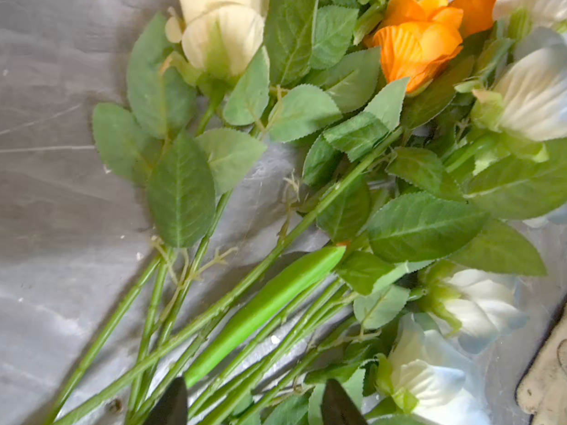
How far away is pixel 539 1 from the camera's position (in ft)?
0.704

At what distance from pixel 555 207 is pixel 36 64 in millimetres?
277

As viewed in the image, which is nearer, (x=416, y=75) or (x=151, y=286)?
(x=151, y=286)

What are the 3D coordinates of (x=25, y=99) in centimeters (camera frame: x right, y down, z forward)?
(-13.8, -5.7, 15.1)

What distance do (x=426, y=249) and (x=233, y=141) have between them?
0.387ft

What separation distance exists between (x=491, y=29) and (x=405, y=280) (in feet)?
0.570

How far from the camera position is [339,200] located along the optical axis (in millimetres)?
205

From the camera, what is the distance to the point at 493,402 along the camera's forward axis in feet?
1.028

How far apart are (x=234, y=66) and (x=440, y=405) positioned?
0.224 m

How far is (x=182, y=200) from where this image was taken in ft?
0.540

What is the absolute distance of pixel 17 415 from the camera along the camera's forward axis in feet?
0.479

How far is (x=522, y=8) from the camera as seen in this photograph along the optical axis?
219mm

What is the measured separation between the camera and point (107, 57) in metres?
0.169

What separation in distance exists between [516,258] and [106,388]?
0.709 ft

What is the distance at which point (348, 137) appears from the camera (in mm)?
199

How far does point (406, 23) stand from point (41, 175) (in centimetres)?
23.3

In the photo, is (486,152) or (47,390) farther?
(486,152)

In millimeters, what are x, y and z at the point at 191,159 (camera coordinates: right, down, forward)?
(-51, -27, 164)

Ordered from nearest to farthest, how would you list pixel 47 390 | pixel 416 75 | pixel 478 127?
pixel 47 390 → pixel 478 127 → pixel 416 75

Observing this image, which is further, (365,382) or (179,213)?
(365,382)

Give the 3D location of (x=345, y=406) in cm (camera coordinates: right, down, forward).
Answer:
(1.5, 4.7, 7.9)

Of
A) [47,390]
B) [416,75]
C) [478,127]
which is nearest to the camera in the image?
[47,390]

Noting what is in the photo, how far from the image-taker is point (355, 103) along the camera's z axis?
0.677 feet
